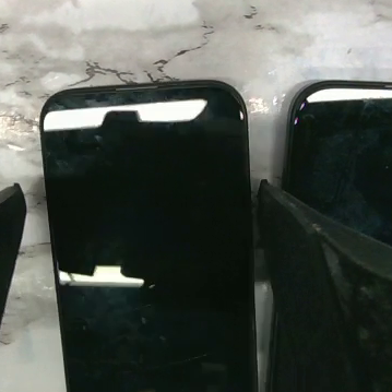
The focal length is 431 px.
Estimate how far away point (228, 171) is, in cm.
14.4
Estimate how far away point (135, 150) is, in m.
0.146
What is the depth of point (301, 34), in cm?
14.5
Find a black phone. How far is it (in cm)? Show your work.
Position in the image: (145, 237)
Edges: (52, 249), (253, 238)
Size in the image = √((253 - 52)² + (249 - 238)²) = 201 px
True size ≈ 7.1 cm
Depth = focal length × true size / size in the image = 431 × 7.1 / 201 = 15.2 cm
